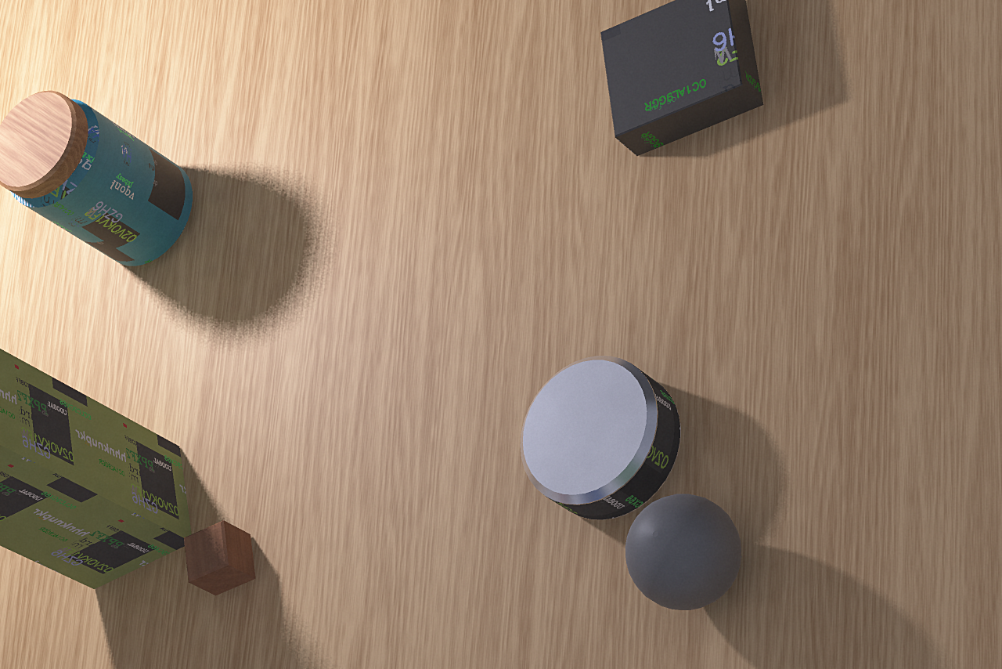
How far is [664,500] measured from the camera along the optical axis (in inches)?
57.38

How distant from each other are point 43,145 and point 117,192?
0.055 meters

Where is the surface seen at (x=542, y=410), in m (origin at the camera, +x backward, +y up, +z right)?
(-1.542, -0.041, 0.023)

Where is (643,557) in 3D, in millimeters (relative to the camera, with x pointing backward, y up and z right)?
(-1446, -114, 72)

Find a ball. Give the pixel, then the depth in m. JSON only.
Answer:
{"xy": [683, 551], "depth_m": 1.436}

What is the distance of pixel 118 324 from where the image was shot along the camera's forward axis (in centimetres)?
178.9

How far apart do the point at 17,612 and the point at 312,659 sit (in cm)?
23.4

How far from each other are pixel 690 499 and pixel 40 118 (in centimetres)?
50.7

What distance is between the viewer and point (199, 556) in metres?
1.642

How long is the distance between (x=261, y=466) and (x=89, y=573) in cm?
12.4

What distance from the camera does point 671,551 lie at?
56.58 inches

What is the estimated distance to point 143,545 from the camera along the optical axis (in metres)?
1.680

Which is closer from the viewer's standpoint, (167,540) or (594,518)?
(594,518)

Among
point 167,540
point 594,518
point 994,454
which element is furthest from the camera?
point 167,540

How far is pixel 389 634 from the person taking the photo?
158.6cm

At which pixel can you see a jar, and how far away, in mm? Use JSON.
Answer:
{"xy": [93, 178], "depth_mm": 1714}

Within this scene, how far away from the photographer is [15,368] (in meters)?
1.599

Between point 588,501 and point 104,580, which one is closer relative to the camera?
point 588,501

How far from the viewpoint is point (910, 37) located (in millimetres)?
1547
